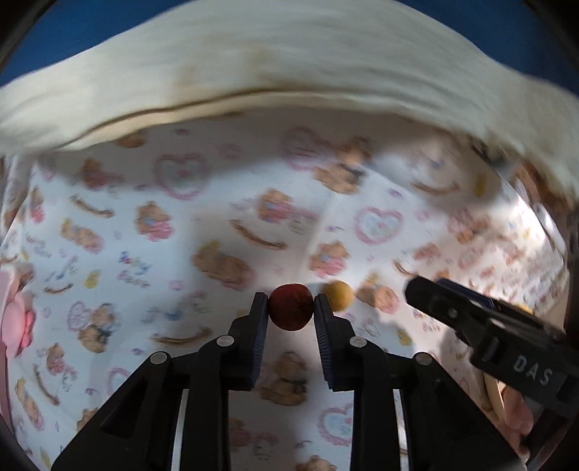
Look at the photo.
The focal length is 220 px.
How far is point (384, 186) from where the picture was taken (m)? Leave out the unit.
0.13
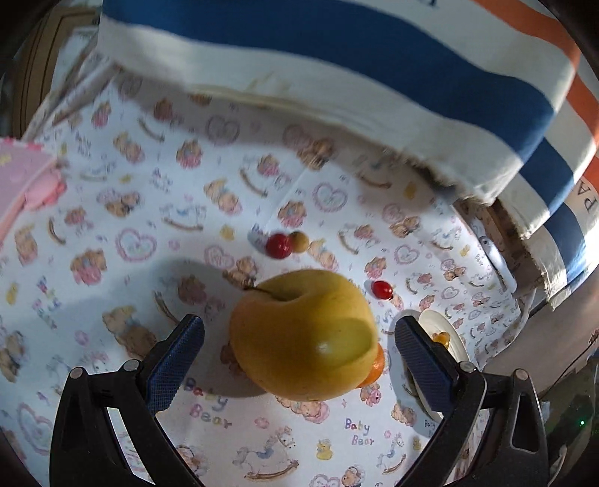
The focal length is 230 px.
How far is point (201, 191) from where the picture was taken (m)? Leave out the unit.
0.23
